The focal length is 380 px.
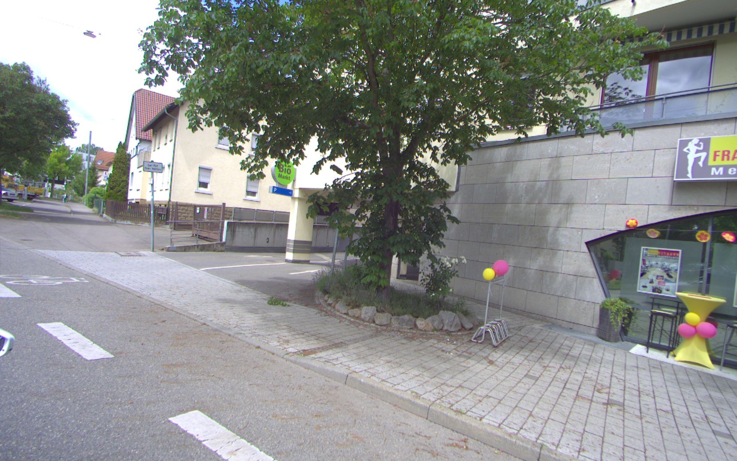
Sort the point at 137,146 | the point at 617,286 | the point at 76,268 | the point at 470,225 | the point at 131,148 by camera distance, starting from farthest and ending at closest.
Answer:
the point at 131,148 > the point at 137,146 > the point at 470,225 > the point at 76,268 > the point at 617,286

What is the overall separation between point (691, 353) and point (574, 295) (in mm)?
2201

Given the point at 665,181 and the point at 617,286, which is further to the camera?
the point at 617,286

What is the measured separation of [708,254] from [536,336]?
11.0 feet

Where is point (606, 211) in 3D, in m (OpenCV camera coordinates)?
(4.98, -0.60, 7.98)

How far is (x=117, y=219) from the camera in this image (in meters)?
23.9

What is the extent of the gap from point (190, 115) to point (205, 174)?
21615 mm

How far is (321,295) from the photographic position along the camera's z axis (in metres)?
8.96

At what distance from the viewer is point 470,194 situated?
10.7m

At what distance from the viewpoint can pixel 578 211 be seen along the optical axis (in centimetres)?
836

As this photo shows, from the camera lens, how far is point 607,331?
751 cm

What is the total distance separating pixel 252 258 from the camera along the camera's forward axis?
15125mm

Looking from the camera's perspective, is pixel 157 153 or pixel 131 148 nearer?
pixel 157 153

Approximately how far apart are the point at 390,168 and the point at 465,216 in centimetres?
468

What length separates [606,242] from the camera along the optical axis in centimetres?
807

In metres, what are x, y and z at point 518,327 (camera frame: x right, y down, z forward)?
(3.04, 1.72, 7.80)

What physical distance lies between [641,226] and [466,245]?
4.18 m

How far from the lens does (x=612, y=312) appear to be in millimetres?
7386

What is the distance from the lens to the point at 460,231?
10899 mm

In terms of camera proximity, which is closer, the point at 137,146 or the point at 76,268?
the point at 76,268

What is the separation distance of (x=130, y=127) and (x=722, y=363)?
52.2 m

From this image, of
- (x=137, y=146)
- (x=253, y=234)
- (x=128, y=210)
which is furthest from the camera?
(x=137, y=146)

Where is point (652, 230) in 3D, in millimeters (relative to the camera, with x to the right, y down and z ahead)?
(5517, -196, 7410)
